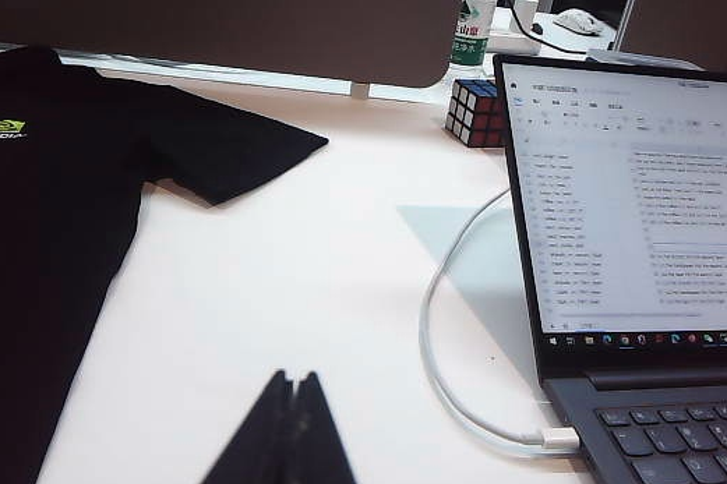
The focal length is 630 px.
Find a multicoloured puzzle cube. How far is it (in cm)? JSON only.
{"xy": [475, 113], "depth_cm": 67.2}
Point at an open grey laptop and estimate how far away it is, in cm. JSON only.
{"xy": [653, 251], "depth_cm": 39.9}
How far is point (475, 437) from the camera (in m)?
0.330
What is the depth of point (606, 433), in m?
0.323
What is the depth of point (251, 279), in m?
0.422
